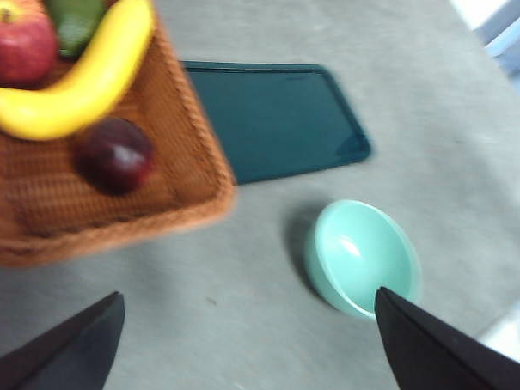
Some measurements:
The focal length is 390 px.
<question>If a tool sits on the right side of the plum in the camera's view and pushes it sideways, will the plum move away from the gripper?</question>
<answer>Yes.</answer>
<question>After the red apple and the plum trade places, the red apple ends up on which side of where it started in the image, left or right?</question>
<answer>Right.</answer>
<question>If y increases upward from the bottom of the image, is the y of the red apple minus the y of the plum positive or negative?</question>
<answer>Positive.</answer>
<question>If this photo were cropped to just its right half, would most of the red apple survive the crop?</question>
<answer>No.</answer>
